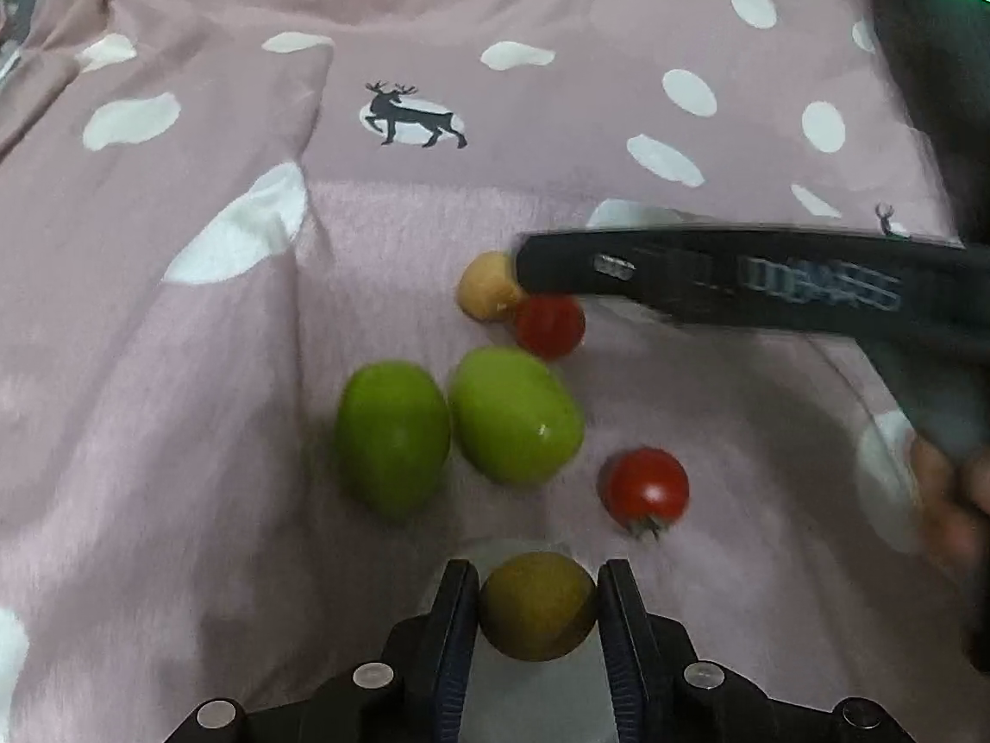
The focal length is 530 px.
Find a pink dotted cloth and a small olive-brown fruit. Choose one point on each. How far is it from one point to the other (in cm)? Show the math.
Pink dotted cloth: pixel (200, 452), depth ≈ 12.0 cm
Small olive-brown fruit: pixel (537, 605), depth ≈ 11.1 cm
Difference across the image ≈ 9.5 cm
Depth difference = 12.0 − 11.1 = 0.9 cm
Total distance = √(difference across the image² + depth difference²) = √(9.5² + 0.9²) = 9.5 cm
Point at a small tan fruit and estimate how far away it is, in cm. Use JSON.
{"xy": [482, 286], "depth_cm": 19.9}
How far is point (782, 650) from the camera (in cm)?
16.9
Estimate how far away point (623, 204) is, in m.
0.247
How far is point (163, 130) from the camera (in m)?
0.214
